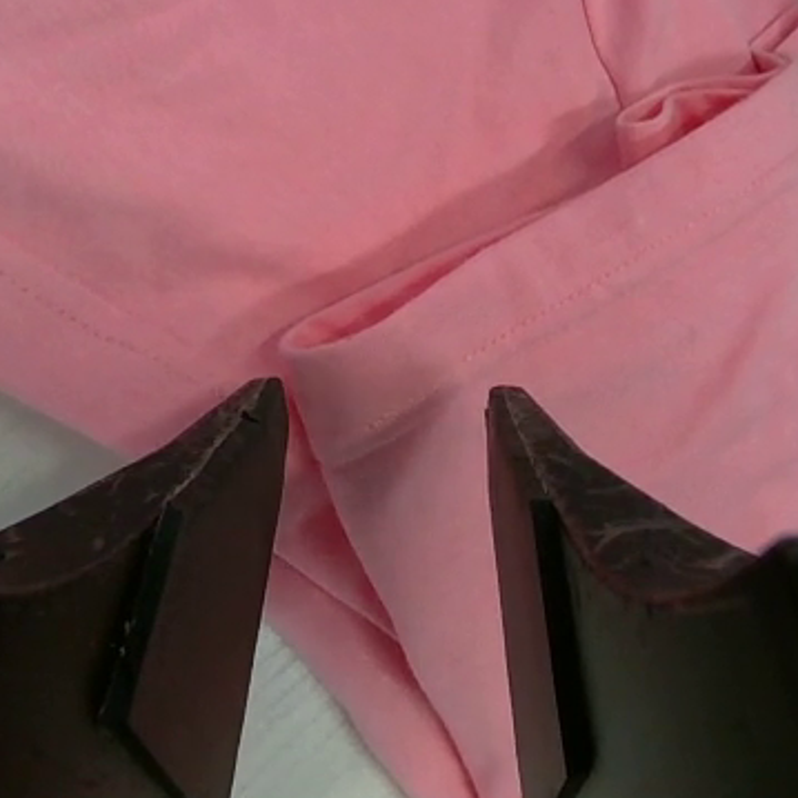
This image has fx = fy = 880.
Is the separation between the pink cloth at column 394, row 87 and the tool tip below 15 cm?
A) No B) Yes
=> B
